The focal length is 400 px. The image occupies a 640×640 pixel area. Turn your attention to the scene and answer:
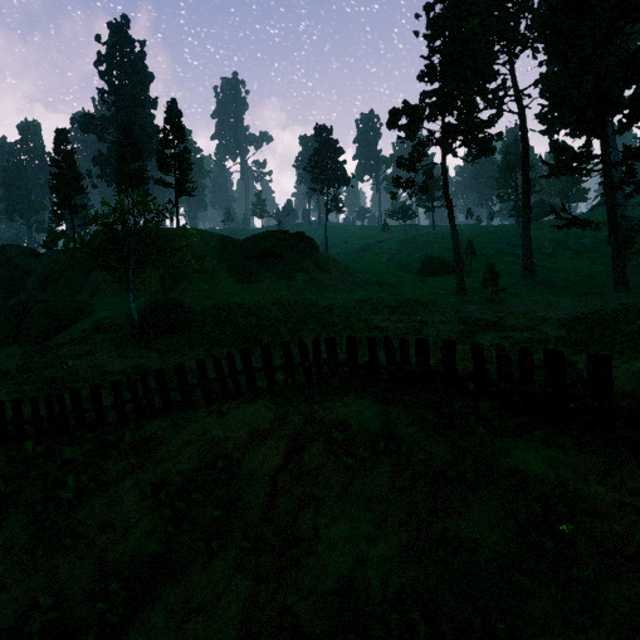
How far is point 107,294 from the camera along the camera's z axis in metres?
42.2

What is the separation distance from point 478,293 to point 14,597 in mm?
39545

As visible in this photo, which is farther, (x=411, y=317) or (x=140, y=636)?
(x=411, y=317)

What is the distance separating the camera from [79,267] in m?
46.4

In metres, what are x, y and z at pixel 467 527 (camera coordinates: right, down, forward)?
(1.84, 2.58, 5.34)

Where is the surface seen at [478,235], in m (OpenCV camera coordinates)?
(27.25, -14.69, 69.63)

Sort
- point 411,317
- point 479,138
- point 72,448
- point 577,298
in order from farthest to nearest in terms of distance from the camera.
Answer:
point 479,138 > point 577,298 > point 411,317 > point 72,448

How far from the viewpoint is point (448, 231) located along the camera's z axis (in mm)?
75860

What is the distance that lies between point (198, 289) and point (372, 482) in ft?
123

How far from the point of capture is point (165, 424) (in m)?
10.2

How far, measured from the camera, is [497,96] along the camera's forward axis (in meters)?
39.3

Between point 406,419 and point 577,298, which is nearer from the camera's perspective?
point 406,419

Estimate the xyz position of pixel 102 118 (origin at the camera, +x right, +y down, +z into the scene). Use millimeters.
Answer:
(-38202, -35387, 66695)

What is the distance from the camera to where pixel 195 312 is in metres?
35.5

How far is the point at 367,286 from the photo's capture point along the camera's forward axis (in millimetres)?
45760

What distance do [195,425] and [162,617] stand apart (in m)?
3.85

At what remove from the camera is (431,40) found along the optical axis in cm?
3744

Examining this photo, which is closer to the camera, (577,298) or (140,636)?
(140,636)

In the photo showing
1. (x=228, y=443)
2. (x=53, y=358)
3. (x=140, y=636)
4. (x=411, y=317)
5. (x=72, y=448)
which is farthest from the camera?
(x=411, y=317)

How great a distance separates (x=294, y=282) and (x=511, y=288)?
22.0 m

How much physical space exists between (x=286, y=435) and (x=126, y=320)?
29928mm

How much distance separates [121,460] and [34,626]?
329 centimetres

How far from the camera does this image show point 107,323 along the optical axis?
33.3m
